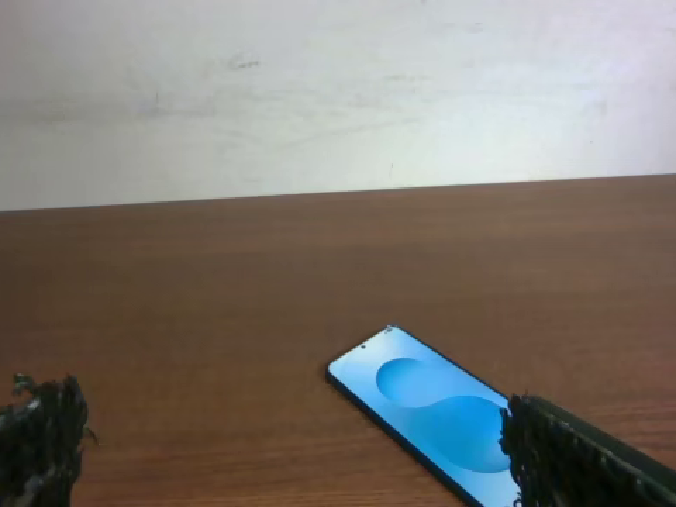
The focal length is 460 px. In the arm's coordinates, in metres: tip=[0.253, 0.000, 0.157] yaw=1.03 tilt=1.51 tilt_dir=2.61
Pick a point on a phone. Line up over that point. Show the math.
Phone: pixel (423, 399)
Going straight down, the gripper lands: below the picture
Offset right in the picture: about 0.070 m
Offset up in the picture: about 0.150 m
Picture right, in the arm's axes = (cos(yaw), sin(yaw)) = (cos(1.03), sin(1.03)) = (0.515, 0.857)
Picture up, in the arm's axes = (-sin(yaw), cos(yaw)) = (-0.857, 0.515)
Move = offset right * picture right + offset up * picture up = 0.070 * (0.515, 0.857) + 0.150 * (-0.857, 0.515) = (-0.092, 0.137) m
New position = tip + move = (0.253, 0.000) + (-0.092, 0.137) = (0.161, 0.137) m
Distance to move = sqrt((-0.092)^2 + 0.137^2) = 0.165 m
Lined up to begin with (within 0.02 m)? 0.165 >= 0.02, so no
